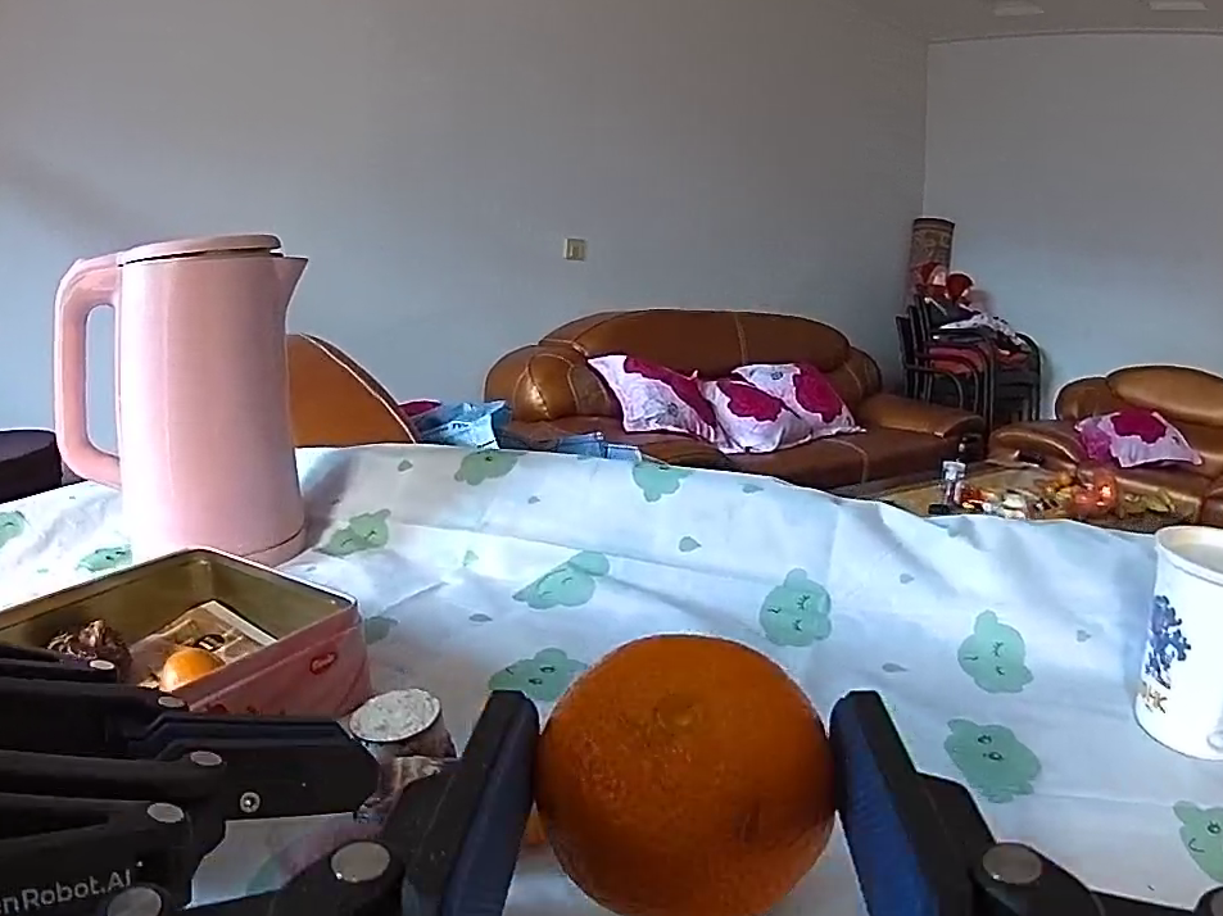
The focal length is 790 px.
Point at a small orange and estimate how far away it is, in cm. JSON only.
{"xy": [680, 766], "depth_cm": 10.2}
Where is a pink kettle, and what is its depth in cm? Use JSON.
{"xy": [203, 471], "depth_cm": 45.9}
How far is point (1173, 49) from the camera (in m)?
3.183
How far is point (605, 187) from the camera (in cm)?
310.8
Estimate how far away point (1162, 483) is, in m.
2.779
